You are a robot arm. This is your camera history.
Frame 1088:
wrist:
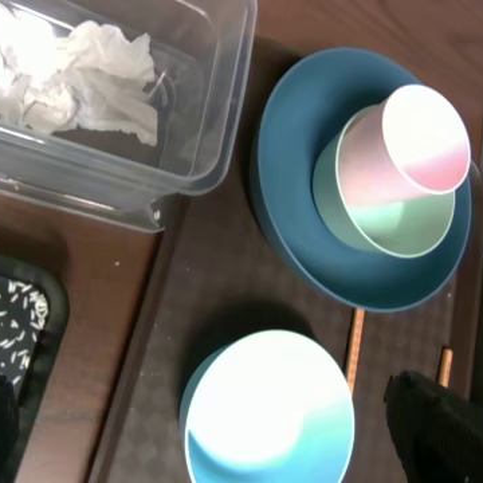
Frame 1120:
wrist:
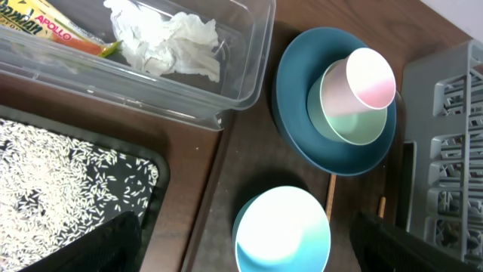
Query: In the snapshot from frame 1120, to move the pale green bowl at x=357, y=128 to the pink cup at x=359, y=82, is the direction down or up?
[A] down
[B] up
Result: B
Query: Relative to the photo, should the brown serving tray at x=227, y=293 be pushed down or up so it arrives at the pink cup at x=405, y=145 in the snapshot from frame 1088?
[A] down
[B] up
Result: B
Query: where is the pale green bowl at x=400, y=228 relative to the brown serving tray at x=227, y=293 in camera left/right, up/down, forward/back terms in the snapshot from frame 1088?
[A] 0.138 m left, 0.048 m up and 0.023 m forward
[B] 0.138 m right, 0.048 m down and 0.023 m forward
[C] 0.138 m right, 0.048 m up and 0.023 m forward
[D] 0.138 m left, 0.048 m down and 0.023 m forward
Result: C
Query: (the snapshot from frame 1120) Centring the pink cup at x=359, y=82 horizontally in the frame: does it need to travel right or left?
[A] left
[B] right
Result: A
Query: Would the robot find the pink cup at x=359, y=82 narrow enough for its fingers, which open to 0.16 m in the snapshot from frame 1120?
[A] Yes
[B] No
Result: A
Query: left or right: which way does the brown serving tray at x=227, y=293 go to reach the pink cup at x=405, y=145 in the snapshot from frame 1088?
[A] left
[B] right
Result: B
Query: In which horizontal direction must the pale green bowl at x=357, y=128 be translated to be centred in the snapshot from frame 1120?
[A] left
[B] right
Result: A
